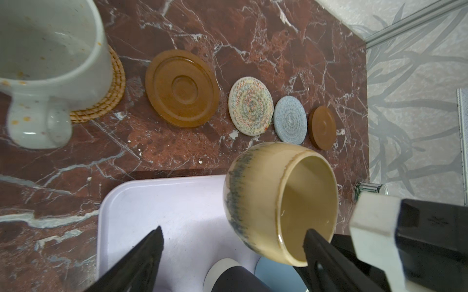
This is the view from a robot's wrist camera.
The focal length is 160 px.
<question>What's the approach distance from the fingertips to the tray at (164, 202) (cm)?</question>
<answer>11.1 centimetres.</answer>
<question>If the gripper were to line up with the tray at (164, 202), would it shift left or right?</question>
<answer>Left.</answer>
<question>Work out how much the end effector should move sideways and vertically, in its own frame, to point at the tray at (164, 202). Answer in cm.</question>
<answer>Left: 9.7 centimetres; down: 8.4 centimetres.</answer>
